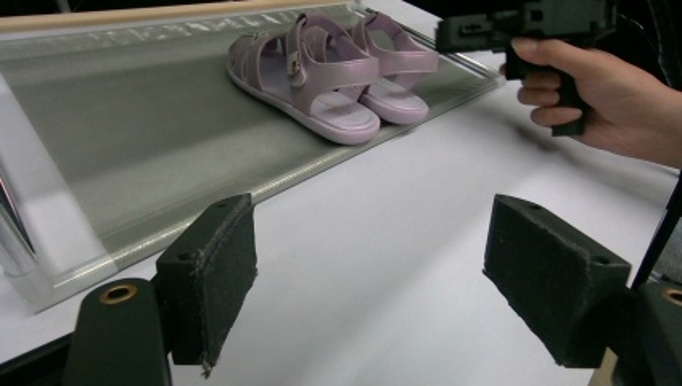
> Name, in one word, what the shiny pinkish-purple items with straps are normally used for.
Walking
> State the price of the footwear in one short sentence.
I can't tell the price from the photo.
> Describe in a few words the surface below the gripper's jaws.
A plain white tabletop
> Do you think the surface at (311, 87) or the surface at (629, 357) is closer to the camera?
the surface at (629, 357)
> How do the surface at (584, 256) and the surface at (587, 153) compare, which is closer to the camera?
the surface at (584, 256)
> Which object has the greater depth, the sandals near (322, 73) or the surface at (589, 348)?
the sandals near (322, 73)
